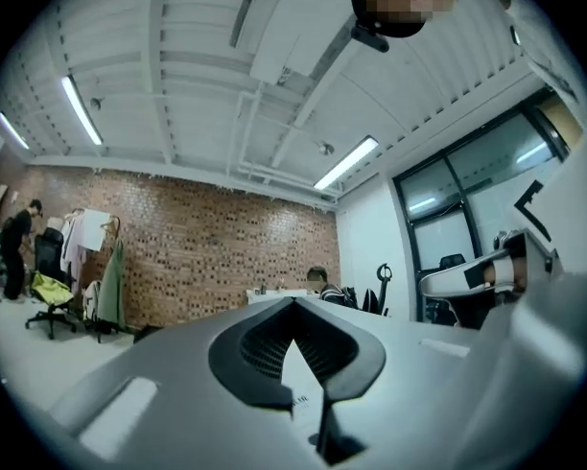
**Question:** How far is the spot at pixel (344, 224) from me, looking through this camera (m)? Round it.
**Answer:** 2.9

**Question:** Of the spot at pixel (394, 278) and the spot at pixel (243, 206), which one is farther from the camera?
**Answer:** spot at pixel (243, 206)

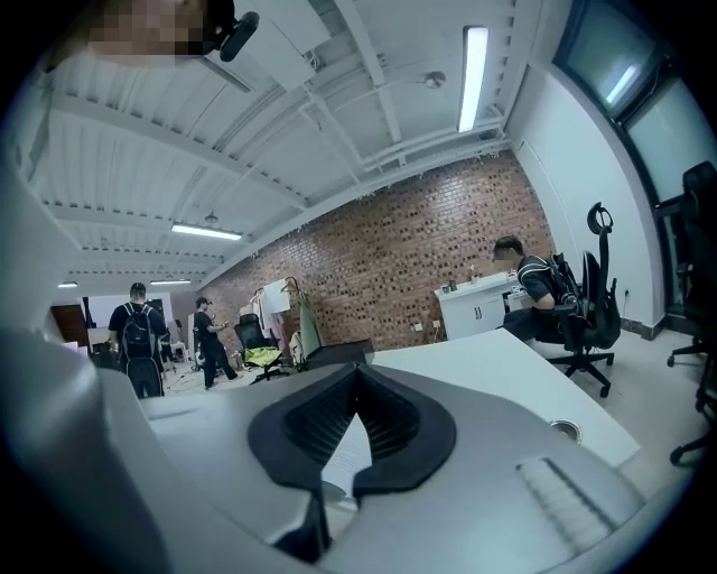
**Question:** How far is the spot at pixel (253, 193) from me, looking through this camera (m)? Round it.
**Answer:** 2.2

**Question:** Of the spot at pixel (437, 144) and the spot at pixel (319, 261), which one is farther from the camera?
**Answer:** spot at pixel (319, 261)

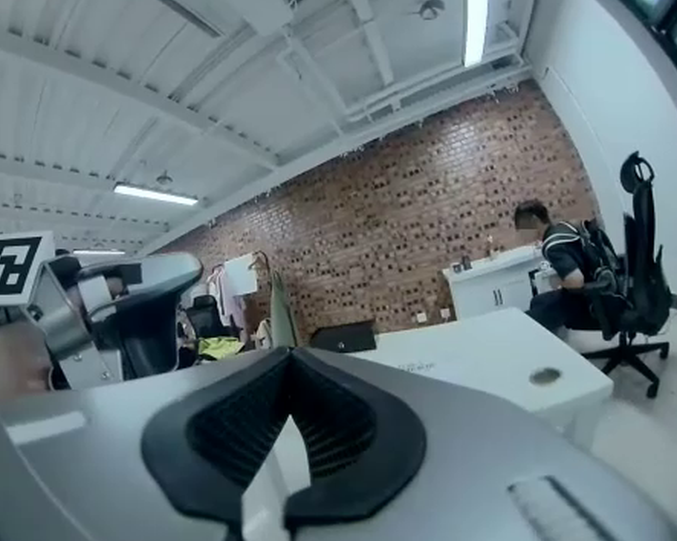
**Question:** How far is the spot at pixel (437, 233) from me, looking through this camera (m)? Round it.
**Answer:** 2.3

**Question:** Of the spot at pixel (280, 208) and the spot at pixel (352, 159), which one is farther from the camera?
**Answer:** spot at pixel (280, 208)

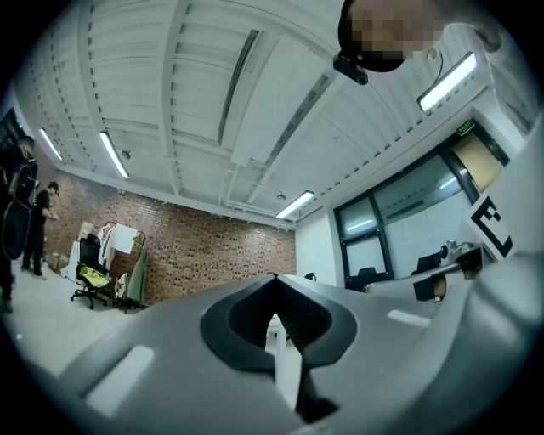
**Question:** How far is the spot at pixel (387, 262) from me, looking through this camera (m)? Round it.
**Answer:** 1.7

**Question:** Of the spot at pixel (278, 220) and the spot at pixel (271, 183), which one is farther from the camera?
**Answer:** spot at pixel (278, 220)

